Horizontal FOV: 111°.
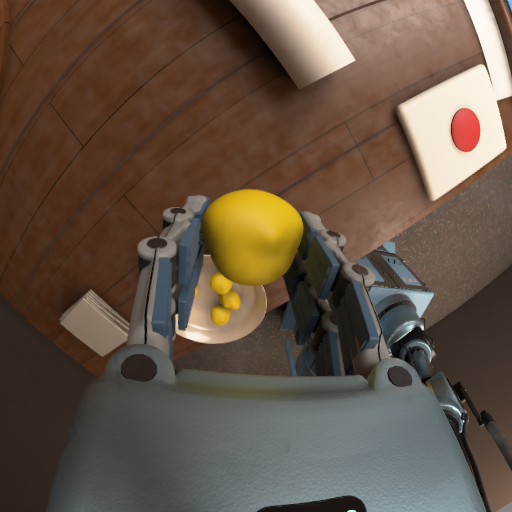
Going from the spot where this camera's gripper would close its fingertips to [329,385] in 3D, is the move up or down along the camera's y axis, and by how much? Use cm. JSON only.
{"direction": "down", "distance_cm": 3.2}

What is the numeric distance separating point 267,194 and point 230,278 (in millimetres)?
46

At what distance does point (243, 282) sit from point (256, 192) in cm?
4.6

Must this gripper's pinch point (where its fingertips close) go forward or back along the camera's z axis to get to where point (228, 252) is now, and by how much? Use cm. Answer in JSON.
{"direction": "back", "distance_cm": 2.5}

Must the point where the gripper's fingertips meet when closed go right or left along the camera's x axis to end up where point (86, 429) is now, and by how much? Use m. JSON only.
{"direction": "left", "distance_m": 0.025}

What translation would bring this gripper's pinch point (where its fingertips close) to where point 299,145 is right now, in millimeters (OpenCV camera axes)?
(86, -208, 317)

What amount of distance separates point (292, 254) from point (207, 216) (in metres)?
0.05

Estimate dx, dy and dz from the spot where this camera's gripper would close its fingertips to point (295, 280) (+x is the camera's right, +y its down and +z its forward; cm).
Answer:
(2.6, 1.5, 0.2)

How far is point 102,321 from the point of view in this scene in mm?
601

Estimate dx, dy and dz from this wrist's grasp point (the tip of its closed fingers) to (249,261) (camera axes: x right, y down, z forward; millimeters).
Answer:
(1, 4, -24)

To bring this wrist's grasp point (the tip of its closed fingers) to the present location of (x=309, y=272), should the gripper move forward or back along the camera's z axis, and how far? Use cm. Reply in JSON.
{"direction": "back", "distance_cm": 2.1}

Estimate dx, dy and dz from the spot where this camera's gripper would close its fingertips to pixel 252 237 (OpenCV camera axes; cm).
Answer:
(0.2, -0.7, -2.9)

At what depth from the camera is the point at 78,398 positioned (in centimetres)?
111.5

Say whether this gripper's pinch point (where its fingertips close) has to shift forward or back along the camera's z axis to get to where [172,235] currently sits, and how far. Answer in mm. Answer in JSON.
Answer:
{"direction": "back", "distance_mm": 46}

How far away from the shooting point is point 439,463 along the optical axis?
32 millimetres

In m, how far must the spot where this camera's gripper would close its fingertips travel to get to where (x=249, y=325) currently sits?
0.51

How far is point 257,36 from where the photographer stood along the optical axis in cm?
35.6

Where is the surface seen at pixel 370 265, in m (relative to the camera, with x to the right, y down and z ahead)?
(0.481, 0.040, 1.038)

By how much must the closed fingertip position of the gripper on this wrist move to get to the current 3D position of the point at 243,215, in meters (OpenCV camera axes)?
(-0.002, -0.017, -0.030)

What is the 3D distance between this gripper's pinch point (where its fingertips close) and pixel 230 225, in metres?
0.03
